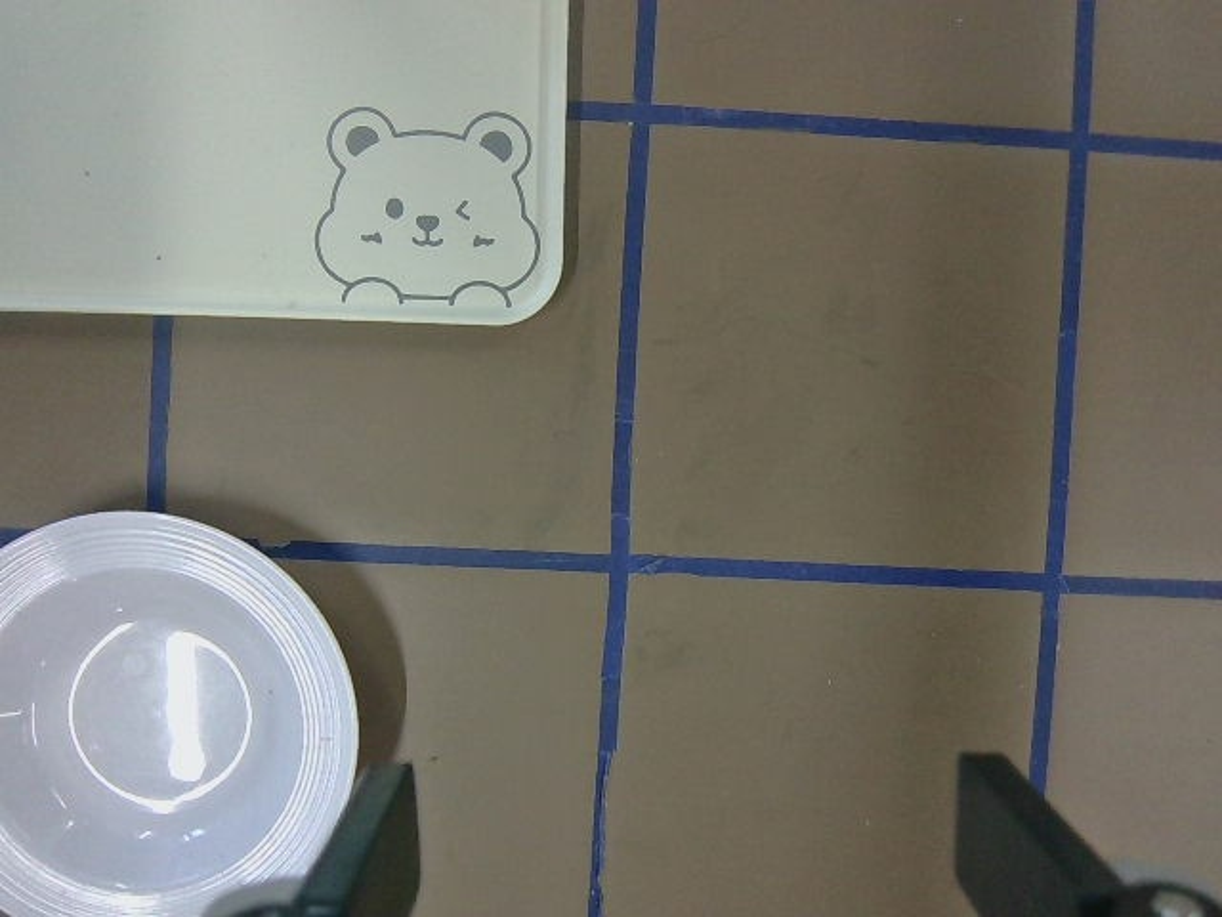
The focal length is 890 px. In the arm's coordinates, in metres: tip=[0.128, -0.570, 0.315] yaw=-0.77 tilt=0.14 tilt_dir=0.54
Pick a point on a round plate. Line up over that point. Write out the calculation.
Round plate: pixel (163, 707)
Where the gripper would land: (619, 581)
Gap right in the picture ≈ -0.243 m
Gap up in the picture ≈ -0.060 m
Picture right, in the arm's axes = (cos(yaw), sin(yaw)) = (cos(-0.77), sin(-0.77)) = (0.718, -0.696)
Picture up, in the arm's axes = (-sin(yaw), cos(yaw)) = (0.696, 0.718)
Move = gap right × picture right + gap up × picture up = -0.243 × (0.718, -0.696) + (-0.060) × (0.696, 0.718) = (-0.216, 0.126) m
New position = tip + move = (0.128, -0.570) + (-0.216, 0.126) = (-0.088, -0.444) m
Length of the move = √((-0.216)² + 0.126²) = 0.250 m
Lined up before moving (within 0.02 m)? 0.250 ≥ 0.02, so no
